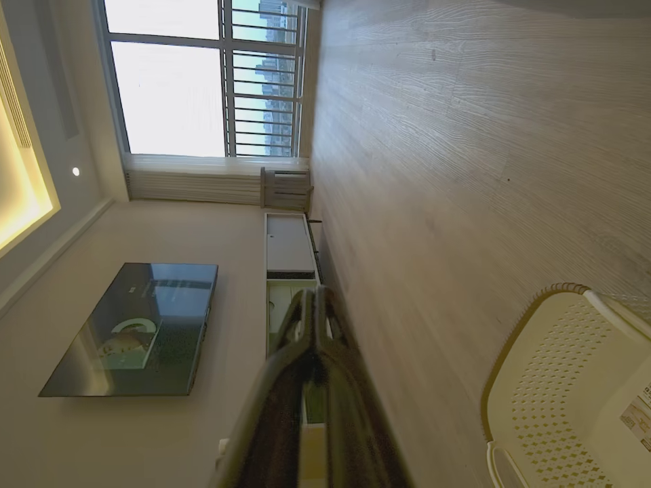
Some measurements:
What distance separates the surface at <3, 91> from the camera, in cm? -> 263.7
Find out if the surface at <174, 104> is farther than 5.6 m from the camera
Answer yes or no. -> no
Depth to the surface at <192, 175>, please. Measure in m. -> 3.891
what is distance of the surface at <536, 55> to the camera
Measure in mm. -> 621
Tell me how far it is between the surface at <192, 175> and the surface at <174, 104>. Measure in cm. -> 96.8
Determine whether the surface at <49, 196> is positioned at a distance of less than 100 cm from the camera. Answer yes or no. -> no
